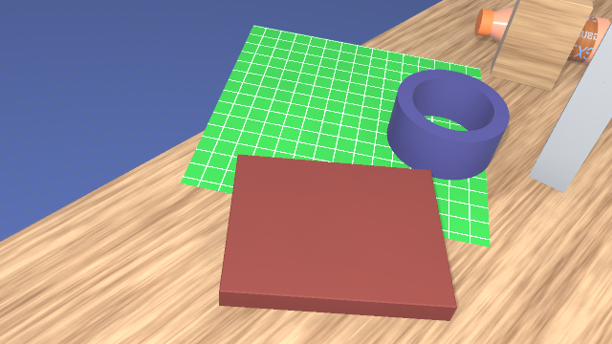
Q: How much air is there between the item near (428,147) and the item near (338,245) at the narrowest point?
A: 0.5in
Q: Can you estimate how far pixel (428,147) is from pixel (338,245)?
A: 5.3in
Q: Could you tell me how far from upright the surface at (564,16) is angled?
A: 0°
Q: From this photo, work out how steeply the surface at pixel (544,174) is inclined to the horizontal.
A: 90°
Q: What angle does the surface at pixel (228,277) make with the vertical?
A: 90°
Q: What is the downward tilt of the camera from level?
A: 46°
